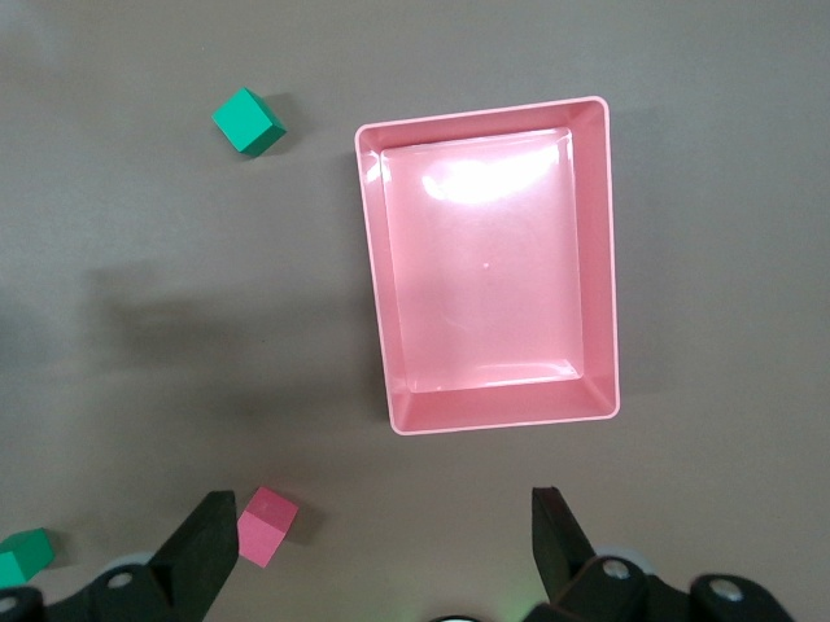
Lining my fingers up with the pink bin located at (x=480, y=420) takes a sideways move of 8 centimetres right.
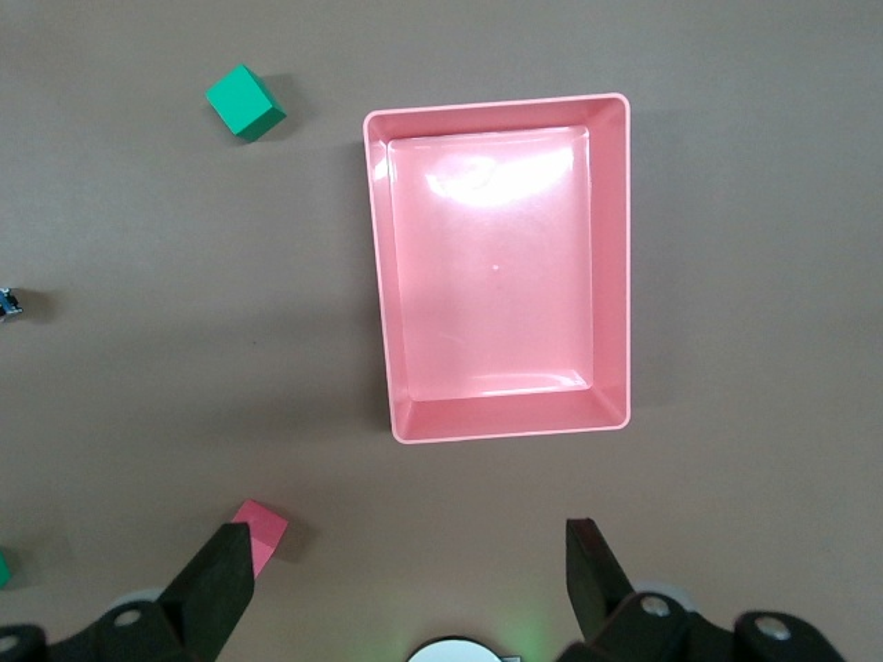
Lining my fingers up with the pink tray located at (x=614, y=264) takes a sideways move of 19 centimetres right.
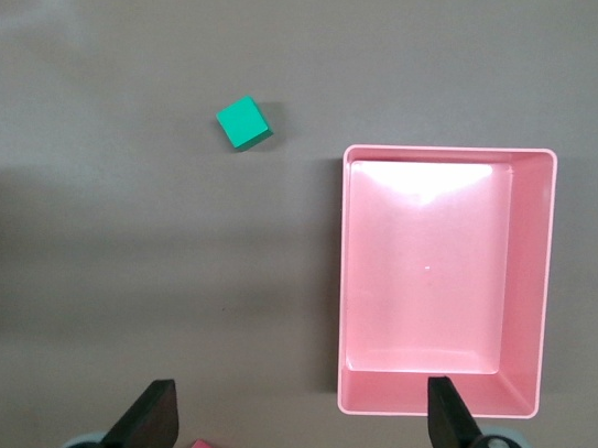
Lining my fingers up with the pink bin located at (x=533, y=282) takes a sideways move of 26 centimetres right.
